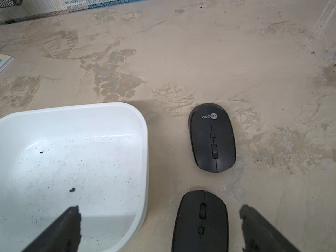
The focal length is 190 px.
- Gripper needs to go left or right to reach the black mouse at (200, 236)?
- From what I can see, right.
- Am I supposed to move up or down in my camera frame to point at the black mouse at (200, 236)?
- Down from the camera's view.
- I'd like the distance from the camera to the black mouse at (200, 236).
- 20.1 cm, roughly.
